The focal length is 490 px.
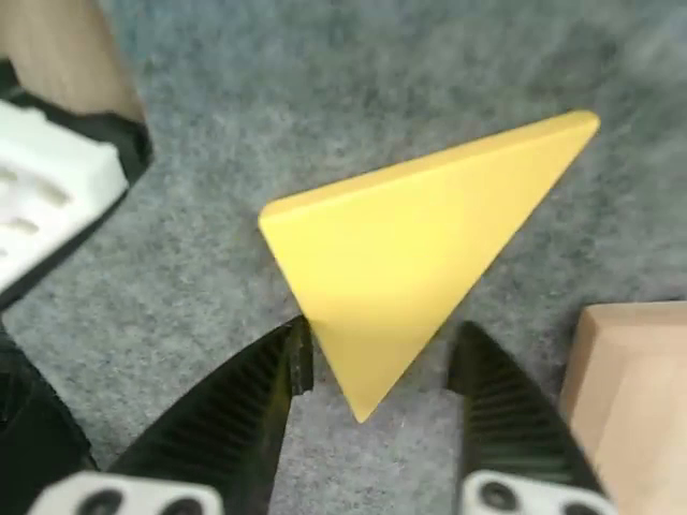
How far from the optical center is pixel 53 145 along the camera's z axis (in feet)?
0.334

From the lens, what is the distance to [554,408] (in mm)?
97

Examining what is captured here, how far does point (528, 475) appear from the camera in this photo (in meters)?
0.079

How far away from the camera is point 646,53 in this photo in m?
0.100

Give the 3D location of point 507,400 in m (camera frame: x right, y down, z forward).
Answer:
(0.034, 0.030, 0.098)

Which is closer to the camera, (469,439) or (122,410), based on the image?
(469,439)

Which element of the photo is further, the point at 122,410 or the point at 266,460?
the point at 122,410

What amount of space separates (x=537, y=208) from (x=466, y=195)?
0.020m

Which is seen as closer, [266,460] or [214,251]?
[266,460]

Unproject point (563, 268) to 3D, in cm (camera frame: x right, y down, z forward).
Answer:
(5.9, 0.4, 12.9)

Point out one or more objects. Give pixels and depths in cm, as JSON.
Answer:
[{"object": "wooden tray", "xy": [633, 398], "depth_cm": 15.1}, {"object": "yellow triangle", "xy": [419, 247], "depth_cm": 12.0}]

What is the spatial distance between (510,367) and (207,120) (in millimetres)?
87

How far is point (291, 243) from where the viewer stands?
0.119 metres

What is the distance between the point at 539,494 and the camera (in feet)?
0.237

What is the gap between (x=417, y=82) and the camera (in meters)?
0.103

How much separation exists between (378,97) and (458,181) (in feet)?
0.085

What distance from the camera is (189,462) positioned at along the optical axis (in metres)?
0.083

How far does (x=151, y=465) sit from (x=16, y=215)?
0.194 feet
